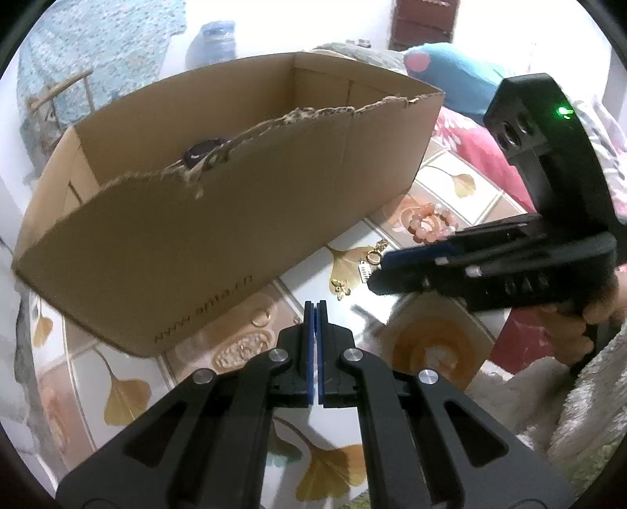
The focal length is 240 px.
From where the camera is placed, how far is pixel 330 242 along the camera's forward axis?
18.7 cm

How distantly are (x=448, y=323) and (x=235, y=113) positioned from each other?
0.32m

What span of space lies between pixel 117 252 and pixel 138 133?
21.6cm

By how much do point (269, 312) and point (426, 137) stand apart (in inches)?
7.76

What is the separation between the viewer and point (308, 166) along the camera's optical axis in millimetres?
107

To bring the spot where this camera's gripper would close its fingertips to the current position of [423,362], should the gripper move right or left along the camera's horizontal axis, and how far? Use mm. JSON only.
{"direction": "right", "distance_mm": 69}

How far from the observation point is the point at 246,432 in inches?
1.79

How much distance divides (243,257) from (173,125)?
8.37 inches

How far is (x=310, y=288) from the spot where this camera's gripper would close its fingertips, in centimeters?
3.2

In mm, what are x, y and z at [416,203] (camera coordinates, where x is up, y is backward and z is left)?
(47, -226, -103)

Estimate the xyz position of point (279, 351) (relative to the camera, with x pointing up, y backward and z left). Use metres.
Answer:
(-0.036, -0.080, 0.013)

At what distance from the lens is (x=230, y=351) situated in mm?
130

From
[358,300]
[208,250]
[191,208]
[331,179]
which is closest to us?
[191,208]

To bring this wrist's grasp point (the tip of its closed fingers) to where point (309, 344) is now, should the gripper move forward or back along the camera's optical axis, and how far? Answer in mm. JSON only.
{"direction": "back", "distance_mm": 42}

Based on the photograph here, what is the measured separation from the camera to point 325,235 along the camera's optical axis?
0.570 ft

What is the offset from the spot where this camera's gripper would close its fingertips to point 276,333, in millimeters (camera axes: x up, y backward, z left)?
(-16, -10, 23)

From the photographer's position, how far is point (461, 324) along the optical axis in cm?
14.7

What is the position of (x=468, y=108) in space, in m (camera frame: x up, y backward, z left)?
(0.308, -0.378, -0.333)

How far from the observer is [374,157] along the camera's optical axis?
5.71 inches

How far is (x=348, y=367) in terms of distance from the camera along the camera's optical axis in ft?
0.24

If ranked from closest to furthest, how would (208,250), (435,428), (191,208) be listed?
1. (435,428)
2. (191,208)
3. (208,250)

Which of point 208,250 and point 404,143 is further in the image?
point 404,143

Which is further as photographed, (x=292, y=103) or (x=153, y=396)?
(x=292, y=103)

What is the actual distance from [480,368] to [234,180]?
18.7cm

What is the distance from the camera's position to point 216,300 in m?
0.13

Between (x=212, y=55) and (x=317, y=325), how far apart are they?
1762mm

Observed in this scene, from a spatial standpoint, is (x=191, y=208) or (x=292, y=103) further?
(x=292, y=103)
